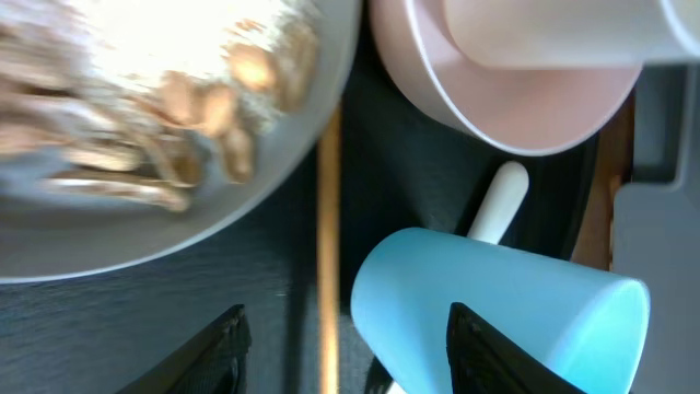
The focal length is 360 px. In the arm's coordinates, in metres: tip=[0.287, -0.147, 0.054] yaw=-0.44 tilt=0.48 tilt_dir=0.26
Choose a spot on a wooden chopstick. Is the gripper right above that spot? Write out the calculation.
Wooden chopstick: at (326, 241)
Where the gripper would land: (293, 254)
Error right in the picture ≈ 0.011 m
Error up in the picture ≈ 0.007 m
Picture right, in the arm's axes = (cos(yaw), sin(yaw)) = (cos(-0.44), sin(-0.44)) = (0.905, -0.426)
Picture up, in the arm's axes = (-sin(yaw), cos(yaw)) = (0.426, 0.905)
Move = error right × picture right + error up × picture up = 0.011 × (0.905, -0.426) + 0.007 × (0.426, 0.905) = (0.013, 0.002) m
New position = tip + move = (0.287, -0.147) + (0.013, 0.002) = (0.300, -0.145) m
Distance to move = √(0.013² + 0.002²) = 0.013 m
Lined up (within 0.02 m)? 0.013 < 0.02, so yes
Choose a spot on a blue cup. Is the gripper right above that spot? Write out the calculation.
Blue cup: at (492, 306)
Where the gripper would land: (293, 254)
Error right in the picture ≈ 0.041 m
Error up in the picture ≈ 0.002 m
Picture right, in the arm's axes = (cos(yaw), sin(yaw)) = (cos(-0.44), sin(-0.44)) = (0.905, -0.426)
Picture up, in the arm's axes = (-sin(yaw), cos(yaw)) = (0.426, 0.905)
Move = error right × picture right + error up × picture up = 0.041 × (0.905, -0.426) + 0.002 × (0.426, 0.905) = (0.038, -0.016) m
New position = tip + move = (0.287, -0.147) + (0.038, -0.016) = (0.325, -0.163) m
Distance to move = √(0.038² + (-0.016)²) = 0.041 m
Lined up (within 0.02 m)? 0.041 ≥ 0.02, so no
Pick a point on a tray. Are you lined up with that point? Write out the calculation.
Tray: at (350, 356)
Where the gripper would land: (293, 254)
Error right in the picture ≈ 0.027 m
Error up in the picture ≈ -0.055 m
Picture right, in the arm's axes = (cos(yaw), sin(yaw)) = (cos(-0.44), sin(-0.44)) = (0.905, -0.426)
Picture up, in the arm's axes = (-sin(yaw), cos(yaw)) = (0.426, 0.905)
Move = error right × picture right + error up × picture up = 0.027 × (0.905, -0.426) + (-0.055) × (0.426, 0.905) = (0.001, -0.061) m
New position = tip + move = (0.287, -0.147) + (0.001, -0.061) = (0.288, -0.208) m
Distance to move = √(0.001² + (-0.061)²) = 0.061 m
Lined up (within 0.02 m)? 0.061 ≥ 0.02, so no
